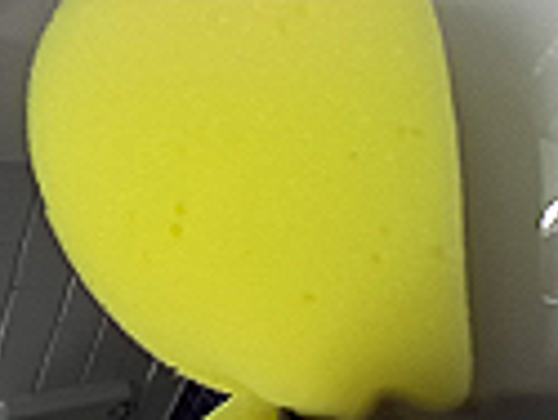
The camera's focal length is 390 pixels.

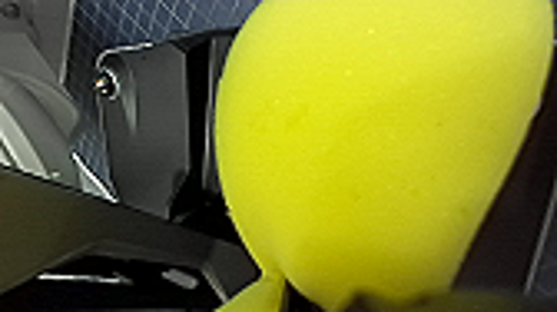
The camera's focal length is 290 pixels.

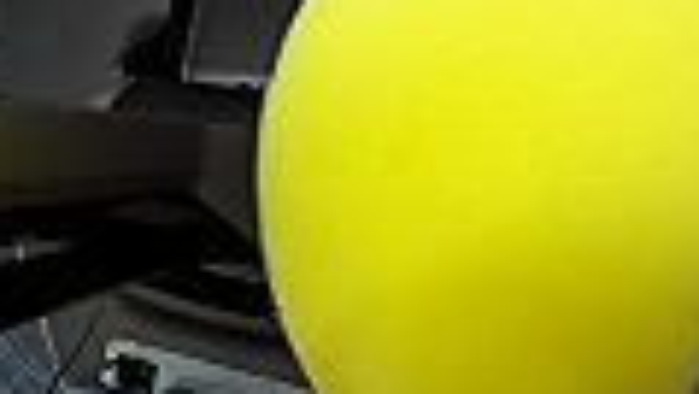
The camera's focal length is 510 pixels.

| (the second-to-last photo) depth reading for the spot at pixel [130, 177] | 0.542 meters |
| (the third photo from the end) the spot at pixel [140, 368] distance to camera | 0.809 meters |
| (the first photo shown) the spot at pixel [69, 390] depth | 0.705 meters |
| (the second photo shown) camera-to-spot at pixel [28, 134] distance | 0.526 meters |
